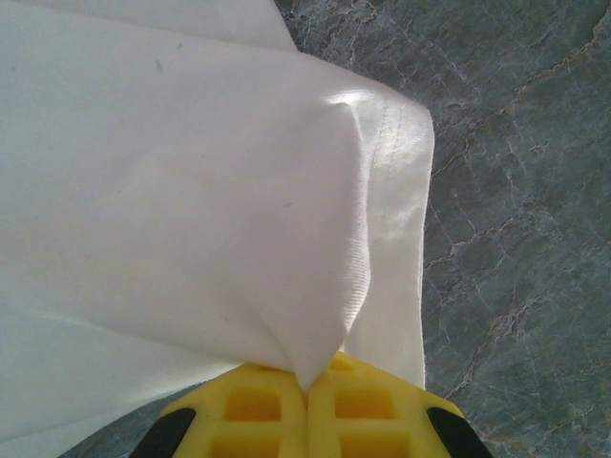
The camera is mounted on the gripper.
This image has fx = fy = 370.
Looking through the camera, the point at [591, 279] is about 16.5 cm away.
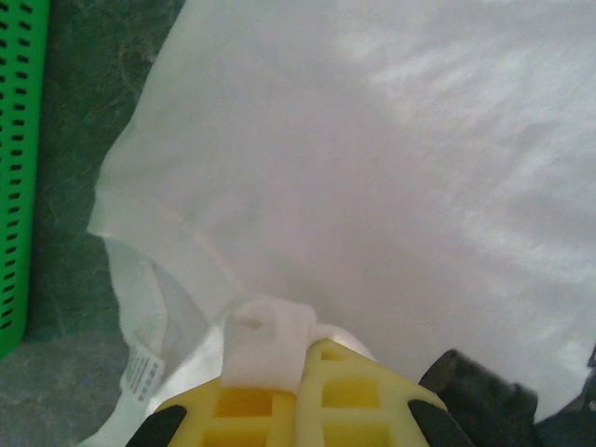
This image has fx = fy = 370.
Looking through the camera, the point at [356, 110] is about 14.5 cm away.
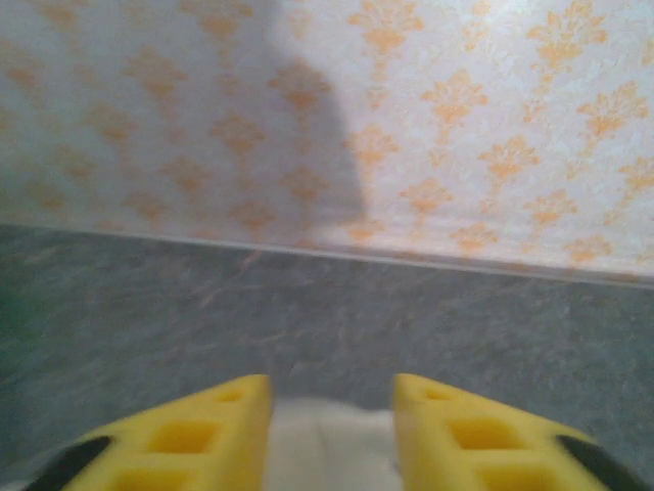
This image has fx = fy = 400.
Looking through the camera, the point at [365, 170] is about 43.8 cm away.
